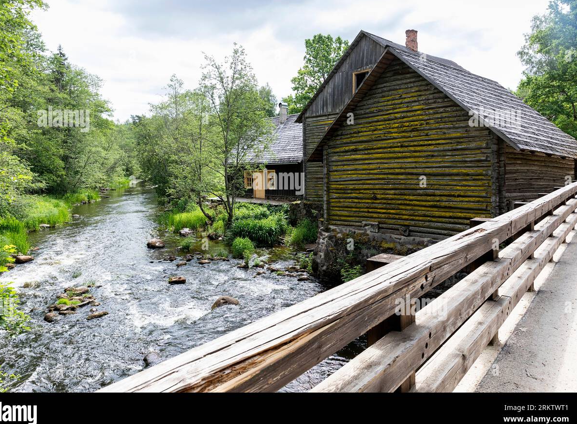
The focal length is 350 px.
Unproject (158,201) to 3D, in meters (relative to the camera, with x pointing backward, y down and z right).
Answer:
(-29.95, -0.94, -11.40)

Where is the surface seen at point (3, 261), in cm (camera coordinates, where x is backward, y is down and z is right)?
(-1131, 164, -948)

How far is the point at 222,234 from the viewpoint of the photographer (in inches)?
682

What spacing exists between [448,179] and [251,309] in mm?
6145

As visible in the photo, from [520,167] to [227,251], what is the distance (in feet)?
35.3

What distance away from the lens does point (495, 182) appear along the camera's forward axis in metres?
8.32

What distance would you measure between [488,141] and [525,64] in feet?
93.5

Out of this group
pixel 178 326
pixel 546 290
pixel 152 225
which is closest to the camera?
pixel 546 290

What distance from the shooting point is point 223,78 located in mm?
16539

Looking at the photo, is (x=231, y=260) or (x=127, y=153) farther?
(x=127, y=153)

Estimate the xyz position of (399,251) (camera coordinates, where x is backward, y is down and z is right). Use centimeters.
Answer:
(-988, 111, 311)

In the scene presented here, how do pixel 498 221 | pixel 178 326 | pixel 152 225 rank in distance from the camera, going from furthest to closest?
pixel 152 225 > pixel 178 326 > pixel 498 221

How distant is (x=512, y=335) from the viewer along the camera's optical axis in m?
3.17

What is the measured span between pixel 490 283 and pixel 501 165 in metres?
6.70

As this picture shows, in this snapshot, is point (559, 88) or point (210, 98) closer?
point (210, 98)

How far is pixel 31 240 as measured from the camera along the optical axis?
1504cm

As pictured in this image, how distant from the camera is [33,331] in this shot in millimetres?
7661

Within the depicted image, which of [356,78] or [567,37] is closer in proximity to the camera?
[356,78]

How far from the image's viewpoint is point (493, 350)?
2870 mm

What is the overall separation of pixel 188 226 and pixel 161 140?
38.2 ft

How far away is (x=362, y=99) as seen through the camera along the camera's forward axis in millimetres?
10437

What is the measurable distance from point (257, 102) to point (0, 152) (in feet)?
35.2

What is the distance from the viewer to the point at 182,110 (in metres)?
28.5
